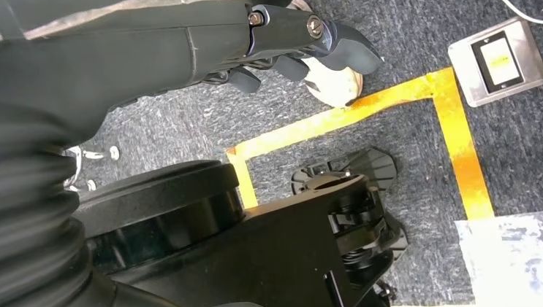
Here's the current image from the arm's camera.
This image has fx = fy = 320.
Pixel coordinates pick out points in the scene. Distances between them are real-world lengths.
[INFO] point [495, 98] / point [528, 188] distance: 7 in.
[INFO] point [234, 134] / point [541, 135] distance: 26 in.
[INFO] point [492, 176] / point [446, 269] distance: 8 in.
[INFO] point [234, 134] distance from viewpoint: 33 in.
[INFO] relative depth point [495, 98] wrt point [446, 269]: -3 in.
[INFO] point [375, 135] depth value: 25 in.
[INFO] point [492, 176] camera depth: 22 in.
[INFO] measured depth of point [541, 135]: 20 in.
